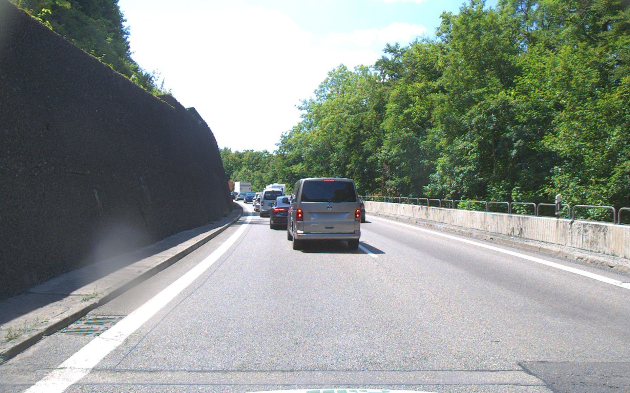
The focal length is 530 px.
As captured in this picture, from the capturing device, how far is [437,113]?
32.6 meters

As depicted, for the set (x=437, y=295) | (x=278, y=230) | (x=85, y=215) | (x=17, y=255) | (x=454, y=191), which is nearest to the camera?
(x=17, y=255)

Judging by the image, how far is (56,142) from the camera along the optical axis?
974 cm

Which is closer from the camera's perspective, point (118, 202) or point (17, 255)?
point (17, 255)

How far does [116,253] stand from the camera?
11189 mm

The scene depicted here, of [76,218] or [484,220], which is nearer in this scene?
[76,218]

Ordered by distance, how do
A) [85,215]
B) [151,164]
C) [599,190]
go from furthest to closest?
[599,190], [151,164], [85,215]

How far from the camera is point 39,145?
902 centimetres

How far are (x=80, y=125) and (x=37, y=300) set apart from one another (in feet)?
17.1

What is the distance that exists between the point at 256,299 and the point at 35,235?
11.4ft

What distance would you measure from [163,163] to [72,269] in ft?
31.2

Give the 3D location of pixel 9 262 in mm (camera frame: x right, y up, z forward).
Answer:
(-4135, -877, 7040)

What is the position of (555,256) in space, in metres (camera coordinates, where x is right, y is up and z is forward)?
(5.84, -1.51, 13.17)

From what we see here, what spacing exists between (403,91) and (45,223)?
41021 mm

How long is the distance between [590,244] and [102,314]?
1200 cm

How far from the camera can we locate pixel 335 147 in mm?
73420

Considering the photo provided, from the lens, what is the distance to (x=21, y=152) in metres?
8.26

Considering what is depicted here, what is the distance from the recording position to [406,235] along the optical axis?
19.9 m

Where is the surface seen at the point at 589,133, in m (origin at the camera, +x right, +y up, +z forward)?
(10.86, 2.30, 21.38)

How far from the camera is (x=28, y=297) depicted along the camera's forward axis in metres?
7.11

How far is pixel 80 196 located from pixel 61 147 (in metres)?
0.95

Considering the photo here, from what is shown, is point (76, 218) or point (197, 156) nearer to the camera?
point (76, 218)

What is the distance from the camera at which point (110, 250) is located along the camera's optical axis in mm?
10890
